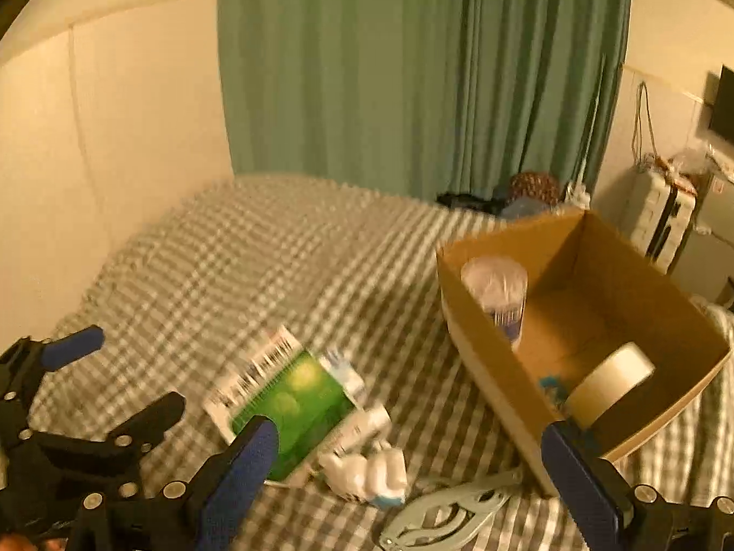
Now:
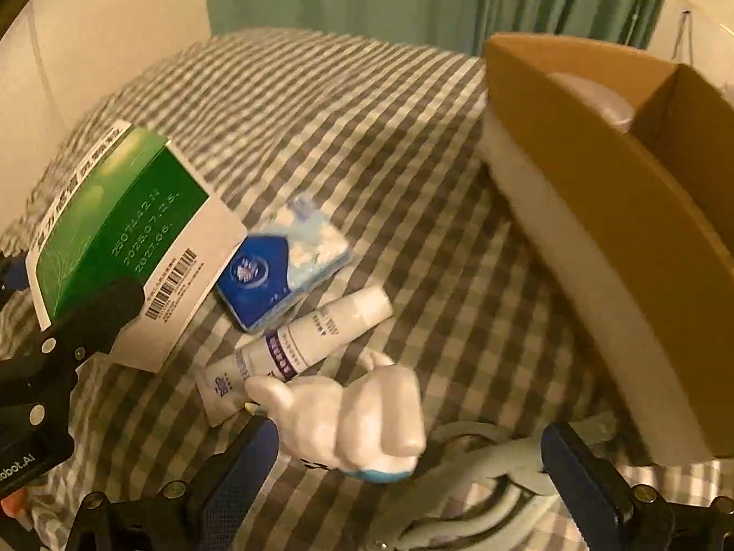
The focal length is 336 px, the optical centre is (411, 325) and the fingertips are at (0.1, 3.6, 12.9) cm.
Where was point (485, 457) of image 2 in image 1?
[444, 494]
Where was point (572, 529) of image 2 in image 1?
[503, 536]
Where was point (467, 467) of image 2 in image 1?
[435, 499]
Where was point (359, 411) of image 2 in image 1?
[375, 466]
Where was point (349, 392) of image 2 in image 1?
[369, 460]
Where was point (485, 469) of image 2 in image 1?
[445, 500]
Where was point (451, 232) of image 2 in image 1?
[424, 367]
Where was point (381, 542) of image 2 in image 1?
[387, 539]
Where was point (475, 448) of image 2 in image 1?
[439, 489]
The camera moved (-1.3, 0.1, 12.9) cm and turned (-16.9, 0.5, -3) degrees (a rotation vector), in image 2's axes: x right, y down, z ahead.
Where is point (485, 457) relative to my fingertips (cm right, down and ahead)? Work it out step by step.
Match in image 1: (444, 494)
Lens distortion: too large to triangulate
Depth: about 12.9 cm
Right of the camera: about 3.1 cm
Down from the camera: about 5.5 cm
From the fingertips = (right, down, depth) - fingertips = (3.1, 5.5, 12.9) - (0.1, 3.6, 12.9) = (3.0, 1.9, 0.0) cm
Between the fingers? maybe
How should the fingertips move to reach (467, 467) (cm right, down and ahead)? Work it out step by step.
Match in image 1: (435, 499)
Lens distortion: too large to triangulate
Depth: about 12.8 cm
Right of the camera: about 2.3 cm
Down from the camera: about 5.8 cm
From the fingertips = (right, down, depth) - fingertips = (2.3, 5.8, 12.8) - (0.1, 3.6, 12.9) = (2.2, 2.2, -0.1) cm
Between the fingers? no
